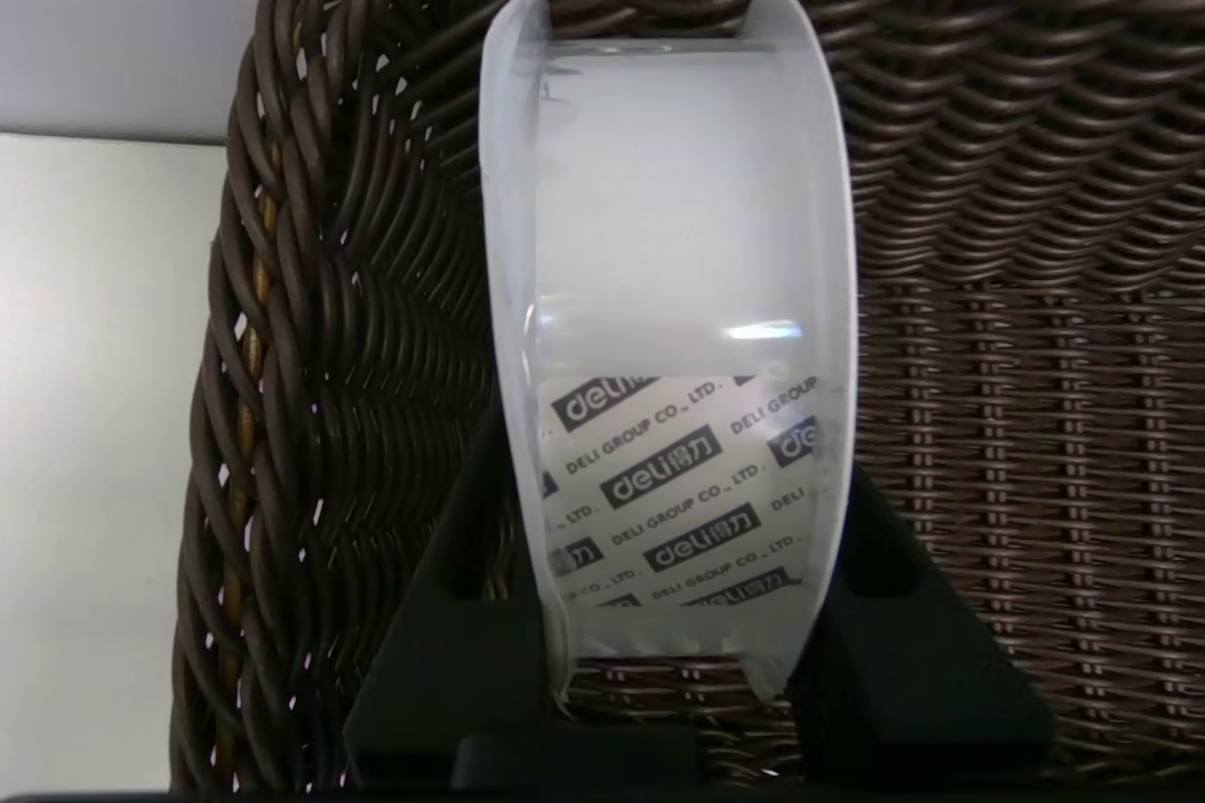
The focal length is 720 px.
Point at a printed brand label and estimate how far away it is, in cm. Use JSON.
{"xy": [695, 447], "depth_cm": 7.7}
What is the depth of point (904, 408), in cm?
20.1
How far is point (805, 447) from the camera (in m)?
0.077
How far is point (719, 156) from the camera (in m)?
0.081
